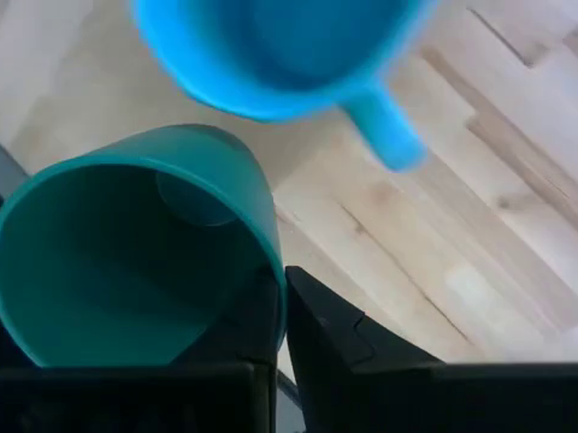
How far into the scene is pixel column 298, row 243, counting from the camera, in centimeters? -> about 39.5cm
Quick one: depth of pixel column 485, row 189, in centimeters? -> about 34.3cm
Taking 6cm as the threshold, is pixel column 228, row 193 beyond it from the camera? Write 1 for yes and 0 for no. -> 1
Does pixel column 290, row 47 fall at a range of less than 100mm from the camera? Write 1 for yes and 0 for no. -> 0
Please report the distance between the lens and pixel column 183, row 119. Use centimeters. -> about 22.7cm
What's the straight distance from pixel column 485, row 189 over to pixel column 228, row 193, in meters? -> about 0.310m
